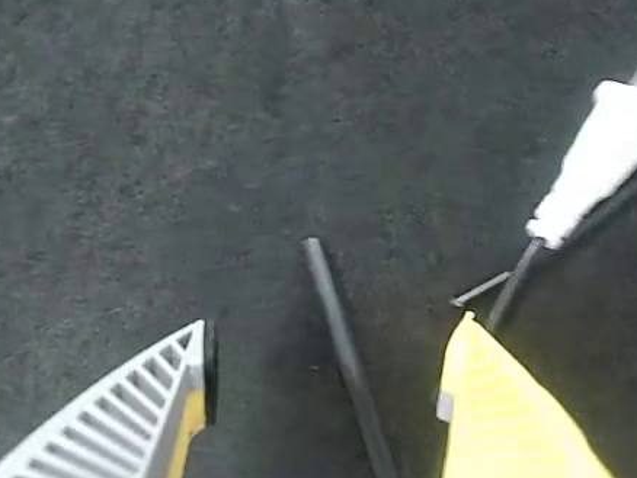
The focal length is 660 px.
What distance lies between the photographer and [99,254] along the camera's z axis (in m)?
0.16

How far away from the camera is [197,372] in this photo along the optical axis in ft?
0.37

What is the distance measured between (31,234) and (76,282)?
17mm

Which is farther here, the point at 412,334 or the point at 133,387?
the point at 412,334

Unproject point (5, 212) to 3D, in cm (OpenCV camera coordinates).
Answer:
(-7.9, -0.7, 16.1)

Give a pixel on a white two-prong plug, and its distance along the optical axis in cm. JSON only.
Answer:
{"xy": [604, 154], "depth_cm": 16.3}

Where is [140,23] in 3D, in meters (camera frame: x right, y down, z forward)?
(-0.047, -0.057, 0.172)

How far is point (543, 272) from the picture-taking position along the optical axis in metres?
0.17

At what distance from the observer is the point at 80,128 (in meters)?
0.17

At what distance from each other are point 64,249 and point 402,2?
110 mm

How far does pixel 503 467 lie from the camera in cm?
9.5

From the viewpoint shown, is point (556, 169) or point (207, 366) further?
point (556, 169)

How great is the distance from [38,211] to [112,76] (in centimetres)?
4.0

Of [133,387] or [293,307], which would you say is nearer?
[133,387]

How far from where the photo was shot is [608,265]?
17.5 cm

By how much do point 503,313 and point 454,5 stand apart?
0.270ft

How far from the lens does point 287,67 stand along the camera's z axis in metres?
0.17

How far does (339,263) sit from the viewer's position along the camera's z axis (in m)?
0.17
